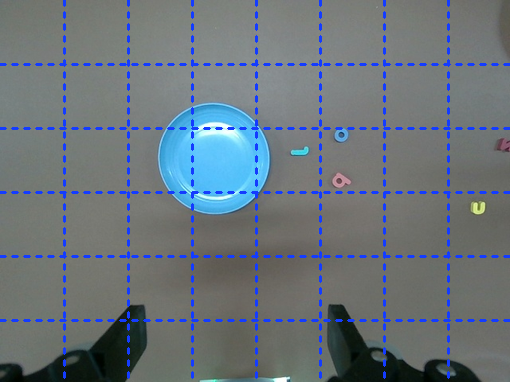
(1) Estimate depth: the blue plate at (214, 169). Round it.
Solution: 57 cm
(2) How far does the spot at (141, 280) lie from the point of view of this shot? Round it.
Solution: 61 cm
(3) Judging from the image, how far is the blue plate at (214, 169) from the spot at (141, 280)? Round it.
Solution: 27 cm
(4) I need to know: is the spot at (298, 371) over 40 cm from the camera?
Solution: yes
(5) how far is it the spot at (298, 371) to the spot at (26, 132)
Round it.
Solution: 71 cm
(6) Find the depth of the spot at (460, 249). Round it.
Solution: 61 cm
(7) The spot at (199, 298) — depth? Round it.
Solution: 62 cm
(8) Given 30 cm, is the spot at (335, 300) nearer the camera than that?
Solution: no
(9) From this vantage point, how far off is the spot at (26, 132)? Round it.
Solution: 56 cm
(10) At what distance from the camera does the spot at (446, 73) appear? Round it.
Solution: 56 cm
